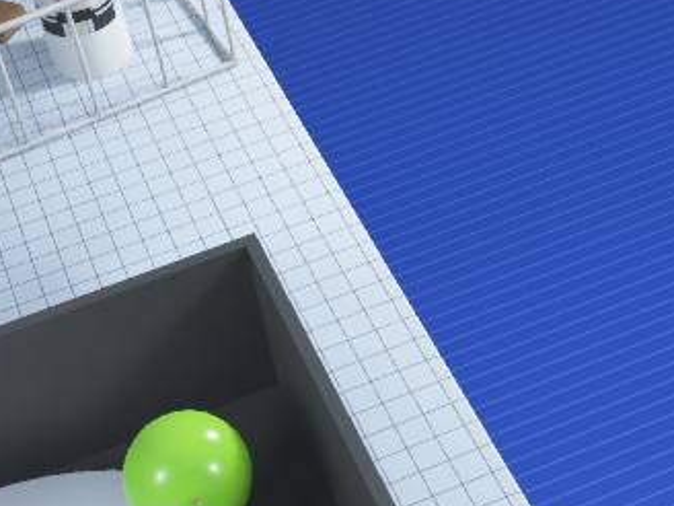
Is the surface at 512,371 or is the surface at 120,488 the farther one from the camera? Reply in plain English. It would be the surface at 512,371.
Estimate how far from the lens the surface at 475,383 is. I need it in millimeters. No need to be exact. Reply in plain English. It's 2080 millimeters away.
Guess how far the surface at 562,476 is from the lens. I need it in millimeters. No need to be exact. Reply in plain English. Around 1959 millimeters.
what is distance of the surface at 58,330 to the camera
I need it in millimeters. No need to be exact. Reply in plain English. Roughly 797 millimeters.
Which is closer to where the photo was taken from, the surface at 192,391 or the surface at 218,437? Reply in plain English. The surface at 218,437 is the nearer one.
